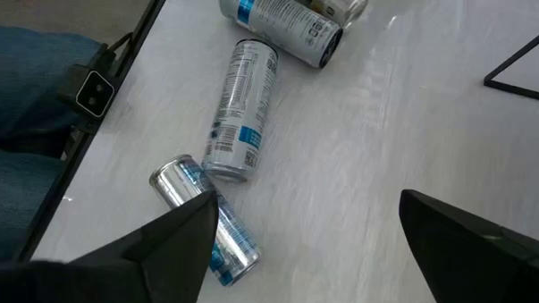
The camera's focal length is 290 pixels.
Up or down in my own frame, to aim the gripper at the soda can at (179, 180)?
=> down
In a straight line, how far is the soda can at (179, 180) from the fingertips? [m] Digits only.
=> 0.209
